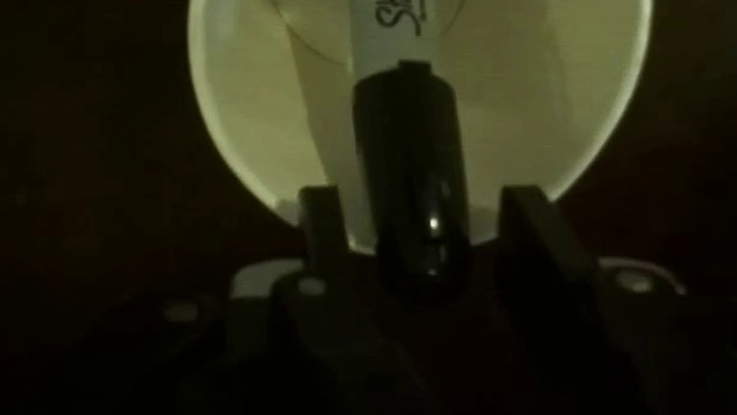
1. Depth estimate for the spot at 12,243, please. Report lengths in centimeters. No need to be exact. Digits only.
30
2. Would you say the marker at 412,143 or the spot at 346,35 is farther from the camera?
spot at 346,35
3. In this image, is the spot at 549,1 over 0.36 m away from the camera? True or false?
false
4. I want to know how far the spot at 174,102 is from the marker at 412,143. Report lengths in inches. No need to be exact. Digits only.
5
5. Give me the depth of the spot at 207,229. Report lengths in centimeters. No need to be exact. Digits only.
30
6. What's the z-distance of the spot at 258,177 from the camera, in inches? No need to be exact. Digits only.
7
